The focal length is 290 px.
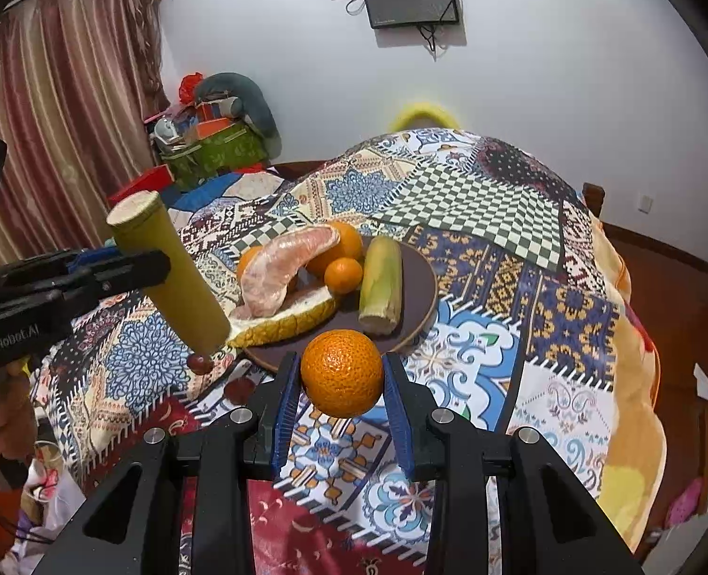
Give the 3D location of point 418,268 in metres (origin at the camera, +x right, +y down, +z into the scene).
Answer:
(0.062, -0.018, 0.276)

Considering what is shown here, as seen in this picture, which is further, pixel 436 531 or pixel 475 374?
pixel 475 374

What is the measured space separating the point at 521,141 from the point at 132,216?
1468mm

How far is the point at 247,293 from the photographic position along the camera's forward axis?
0.776ft

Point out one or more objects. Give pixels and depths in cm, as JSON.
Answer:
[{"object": "dark round plate", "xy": [422, 270], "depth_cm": 27.1}, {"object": "patchwork cloth", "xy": [512, 280], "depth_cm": 26.2}, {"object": "pomelo peel", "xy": [290, 325], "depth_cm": 23.9}, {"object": "peeled pomelo segment", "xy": [285, 266], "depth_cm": 24.5}]

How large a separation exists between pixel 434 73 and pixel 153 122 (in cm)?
174.5

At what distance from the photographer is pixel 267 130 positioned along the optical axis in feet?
4.93

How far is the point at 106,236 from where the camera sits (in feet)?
4.35

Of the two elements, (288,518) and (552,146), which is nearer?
(288,518)

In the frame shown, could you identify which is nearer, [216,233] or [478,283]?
[478,283]

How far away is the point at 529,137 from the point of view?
1.04 meters

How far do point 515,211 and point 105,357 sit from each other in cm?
56.0

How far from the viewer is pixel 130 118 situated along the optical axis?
118.1cm

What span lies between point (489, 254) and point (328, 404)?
0.28 metres

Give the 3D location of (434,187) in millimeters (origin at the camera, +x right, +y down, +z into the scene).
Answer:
(134, -164, 453)

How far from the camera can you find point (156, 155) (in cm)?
146.4

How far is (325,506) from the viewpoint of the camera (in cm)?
14.1

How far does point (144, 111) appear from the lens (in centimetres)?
130.1
